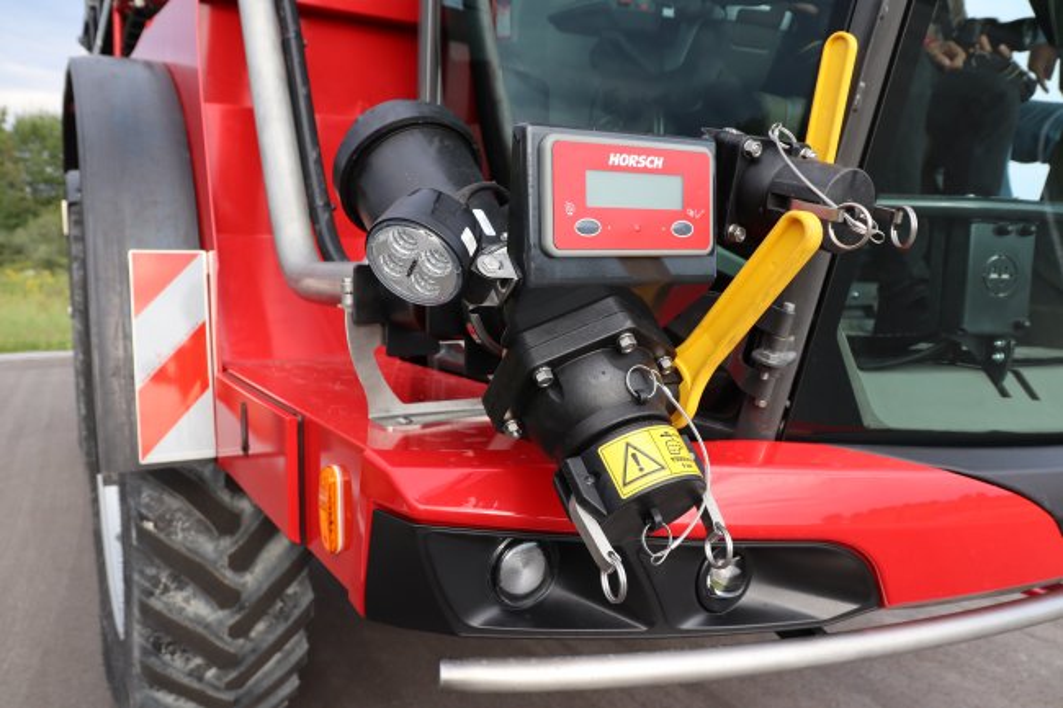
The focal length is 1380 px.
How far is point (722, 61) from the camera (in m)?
1.699
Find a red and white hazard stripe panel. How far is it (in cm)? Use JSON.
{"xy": [172, 355], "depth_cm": 181.4}
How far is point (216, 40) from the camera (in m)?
1.968
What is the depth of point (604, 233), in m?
1.337
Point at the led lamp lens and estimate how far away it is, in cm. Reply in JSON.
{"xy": [414, 264], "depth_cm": 136.6}
